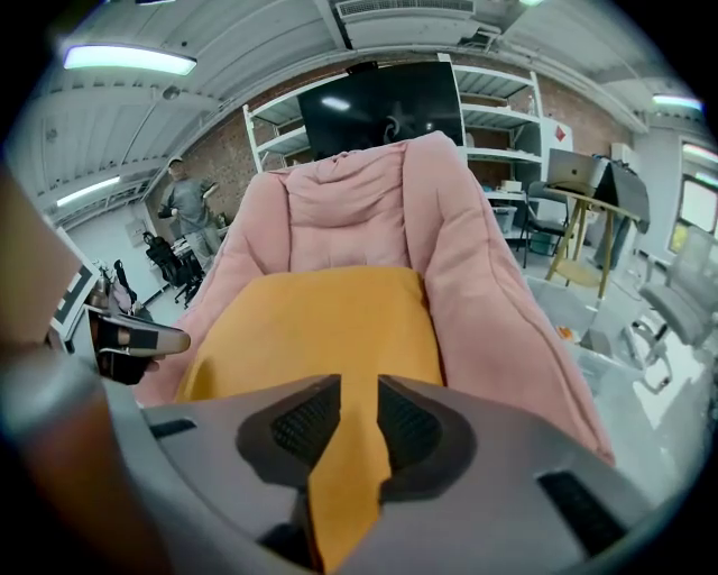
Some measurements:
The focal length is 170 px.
Of the pair the spot at pixel (323, 215) and the spot at pixel (511, 268), the one farther out is the spot at pixel (323, 215).
Of the pair the spot at pixel (447, 224) and the spot at pixel (410, 147), the one farther out is the spot at pixel (410, 147).
Of the pair the spot at pixel (223, 275) and the spot at pixel (250, 219), the one farther out is the spot at pixel (250, 219).
The depth of the spot at pixel (452, 255) is 231 mm.
The distance from the spot at pixel (447, 224) to the spot at pixel (511, 268) is 134 mm.
The distance separating the spot at pixel (323, 215) and the spot at pixel (223, 275) is roughly 303 mm.
